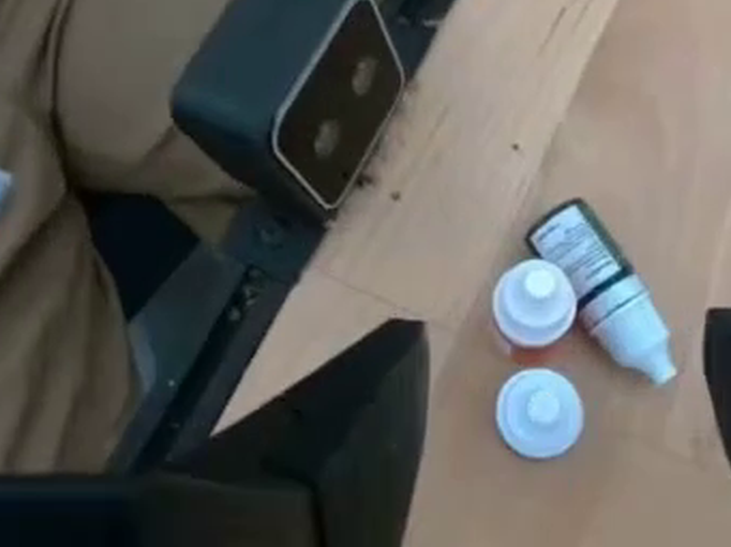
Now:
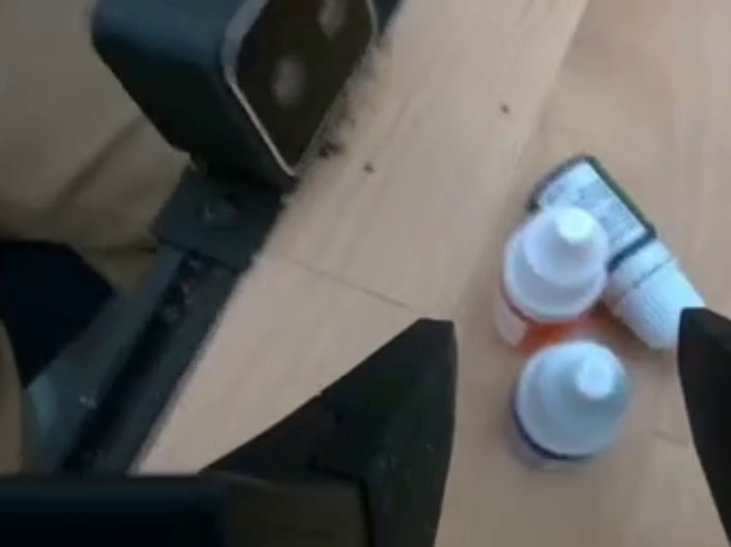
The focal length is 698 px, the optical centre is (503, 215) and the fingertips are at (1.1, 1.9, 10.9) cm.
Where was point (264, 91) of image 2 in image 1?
[308, 149]
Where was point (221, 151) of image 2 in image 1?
[273, 193]
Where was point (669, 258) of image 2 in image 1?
[642, 291]
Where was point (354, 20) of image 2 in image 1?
[384, 77]
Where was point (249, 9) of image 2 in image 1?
[292, 92]
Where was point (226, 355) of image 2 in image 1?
[278, 348]
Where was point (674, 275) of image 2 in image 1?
[645, 307]
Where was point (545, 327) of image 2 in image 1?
[525, 350]
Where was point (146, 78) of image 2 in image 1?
[214, 143]
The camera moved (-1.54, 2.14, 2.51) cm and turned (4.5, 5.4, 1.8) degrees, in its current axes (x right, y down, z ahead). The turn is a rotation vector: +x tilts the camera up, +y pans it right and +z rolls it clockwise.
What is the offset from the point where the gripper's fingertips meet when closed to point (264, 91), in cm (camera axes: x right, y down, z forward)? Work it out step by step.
Match in image 1: (308, 149)
Lens distortion: small
Without the rotation = (308, 149) rotated by (-4.5, -5.4, -1.8) degrees = (235, 210)
Disparity in y = 210 - 91 = 119 px
Pixels from centre = 210 - 215 = -5 px
Depth = (focal length * move down - pixels from centre * move ahead) / disparity = (698 * 2.14 - (-5) * 2.51) / 119 = (1493.72 - (-12.55)) / 119 = 1506.27 / 119 = 12.7 cm
Right of the camera = (x - centre x) * depth / focal length = (264 - 503) * 12.7 / 698 = -4.3 cm
Down from the camera = (y - centre y) * depth / focal length = (91 - 215) * 12.7 / 698 = -2.3 cm
From the fingertips = (right, down, depth) - fingertips = (-4.3, -2.3, 12.7) - (1.1, 1.9, 10.9) = (-5.4, -4.2, 1.8) cm
Between the fingers? no
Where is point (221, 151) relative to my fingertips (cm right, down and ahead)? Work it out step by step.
Match in image 1: (273, 193)
Lens distortion: small
Without the rotation = (273, 193) rotated by (-4.5, -5.4, -1.8) degrees = (197, 257)
Disparity in y = 257 - 151 = 106 px
Pixels from centre = 257 - 215 = 42 px
Depth = (focal length * move down - pixels from centre * move ahead) / disparity = (698 * 2.14 - 42 * 2.51) / 106 = (1493.72 - 105.42) / 106 = 1388.3 / 106 = 13.1 cm
Right of the camera = (x - centre x) * depth / focal length = (221 - 503) * 13.1 / 698 = -5.3 cm
Down from the camera = (y - centre y) * depth / focal length = (151 - 215) * 13.1 / 698 = -1.2 cm
From the fingertips = (right, down, depth) - fingertips = (-5.3, -1.2, 13.1) - (1.1, 1.9, 10.9) = (-6.4, -3.1, 2.2) cm
Between the fingers? no
